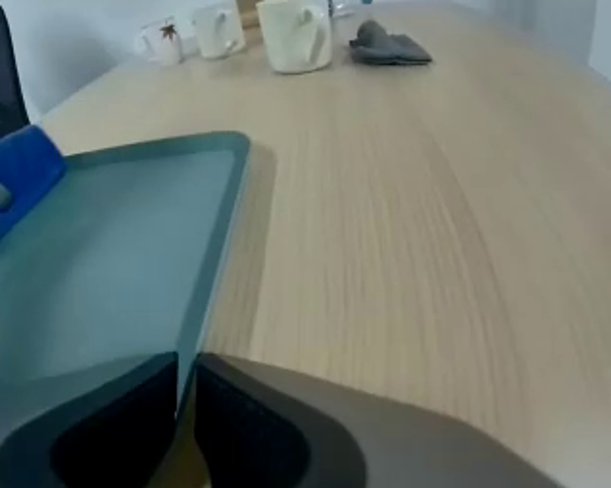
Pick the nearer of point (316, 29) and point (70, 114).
point (316, 29)
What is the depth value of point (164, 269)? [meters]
0.138
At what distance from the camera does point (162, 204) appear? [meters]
0.172
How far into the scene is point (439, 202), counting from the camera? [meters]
0.169
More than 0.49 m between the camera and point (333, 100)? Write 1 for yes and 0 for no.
0
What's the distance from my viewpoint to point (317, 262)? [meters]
0.147
